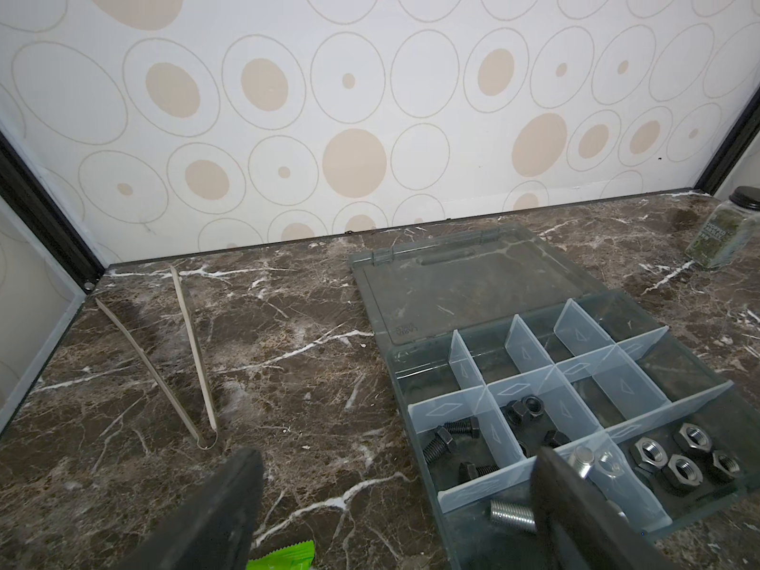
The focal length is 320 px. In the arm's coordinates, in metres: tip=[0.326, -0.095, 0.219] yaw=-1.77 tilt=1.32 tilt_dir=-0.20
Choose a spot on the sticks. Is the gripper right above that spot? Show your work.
Sticks: at (195, 355)
Spot straight below the gripper: below the image
Offset right in the image ≈ -0.209 m
Offset up in the image ≈ 0.176 m
Image right, in the arm's axes = (cos(yaw), sin(yaw)) = (cos(-1.77), sin(-1.77)) = (-0.198, -0.980)
Image up, in the arm's axes = (-sin(yaw), cos(yaw)) = (0.980, -0.198)
Move = offset right × image right + offset up × image up = -0.209 × (-0.198, -0.980) + 0.176 × (0.980, -0.198) = (0.214, 0.170) m
Goal = tip + move = (0.326, -0.095) + (0.214, 0.170) = (0.540, 0.075) m
Distance to move = √(0.214² + 0.170²) = 0.273 m
Lined up (within 0.02 m)? 0.273 ≥ 0.02, so no
